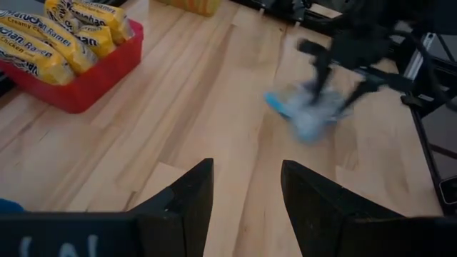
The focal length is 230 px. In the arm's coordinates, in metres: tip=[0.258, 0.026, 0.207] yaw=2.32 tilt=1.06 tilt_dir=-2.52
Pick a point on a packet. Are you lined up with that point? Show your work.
Packet: at (307, 110)
Spot straight below the gripper: below the image
Error right in the image ≈ 0.174 m
Error up in the image ≈ 0.250 m
Image right, in the arm's axes = (cos(yaw), sin(yaw)) = (cos(2.32), sin(2.32)) = (-0.681, 0.732)
Image up, in the arm's axes = (-sin(yaw), cos(yaw)) = (-0.732, -0.681)
Move = error right × image right + error up × image up = 0.174 × (-0.681, 0.732) + 0.250 × (-0.732, -0.681) = (-0.301, -0.043) m
Target = tip + move = (0.258, 0.026) + (-0.301, -0.043) = (-0.043, -0.017) m
Length of the move = √((-0.301)² + (-0.043)²) = 0.304 m
Lined up (within 0.02 m)? 0.304 ≥ 0.02, so no
